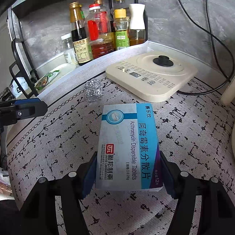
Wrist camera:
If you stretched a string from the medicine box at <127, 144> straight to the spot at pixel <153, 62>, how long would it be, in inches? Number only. 9.7
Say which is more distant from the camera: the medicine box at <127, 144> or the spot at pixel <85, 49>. spot at pixel <85, 49>
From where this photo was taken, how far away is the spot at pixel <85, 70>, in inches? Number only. 10.8
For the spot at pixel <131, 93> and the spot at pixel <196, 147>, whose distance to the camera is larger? spot at pixel <131, 93>
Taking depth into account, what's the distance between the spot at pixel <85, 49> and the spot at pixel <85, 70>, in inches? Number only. 4.4
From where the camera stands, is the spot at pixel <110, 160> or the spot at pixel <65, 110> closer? spot at pixel <110, 160>
